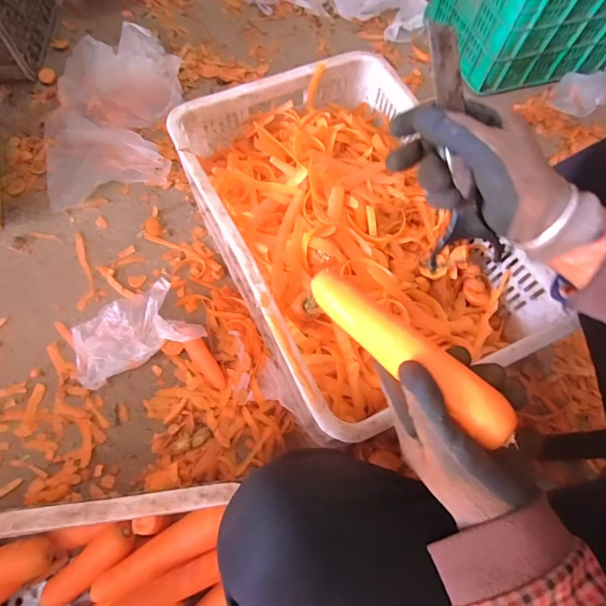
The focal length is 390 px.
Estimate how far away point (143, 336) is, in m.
0.665
